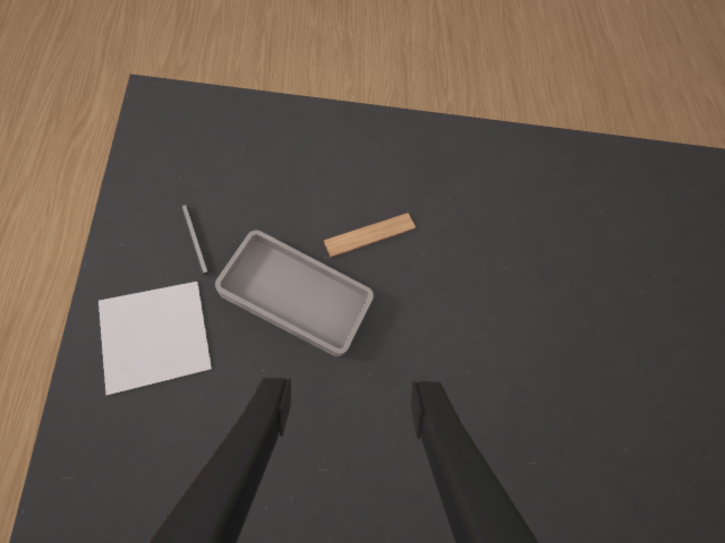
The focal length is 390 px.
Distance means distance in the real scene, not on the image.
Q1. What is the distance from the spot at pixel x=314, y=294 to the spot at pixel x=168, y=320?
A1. 126 millimetres

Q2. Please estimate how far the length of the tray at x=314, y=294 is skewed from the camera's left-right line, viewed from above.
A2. 26 deg

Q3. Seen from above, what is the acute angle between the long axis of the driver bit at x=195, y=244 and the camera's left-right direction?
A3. 67 deg

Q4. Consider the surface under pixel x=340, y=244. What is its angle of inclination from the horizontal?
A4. 1 deg

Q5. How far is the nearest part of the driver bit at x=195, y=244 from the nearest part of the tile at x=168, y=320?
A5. 8 millimetres

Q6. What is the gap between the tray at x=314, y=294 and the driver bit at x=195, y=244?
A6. 14 millimetres

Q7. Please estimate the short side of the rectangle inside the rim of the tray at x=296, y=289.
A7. 59 millimetres

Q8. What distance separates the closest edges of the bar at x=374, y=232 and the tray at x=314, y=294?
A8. 16 millimetres

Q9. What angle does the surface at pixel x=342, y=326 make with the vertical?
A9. 90 deg

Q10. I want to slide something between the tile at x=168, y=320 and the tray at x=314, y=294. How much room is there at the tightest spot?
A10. 16 millimetres

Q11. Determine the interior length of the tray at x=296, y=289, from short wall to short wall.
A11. 120 millimetres

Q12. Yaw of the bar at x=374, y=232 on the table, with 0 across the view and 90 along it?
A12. 24 deg

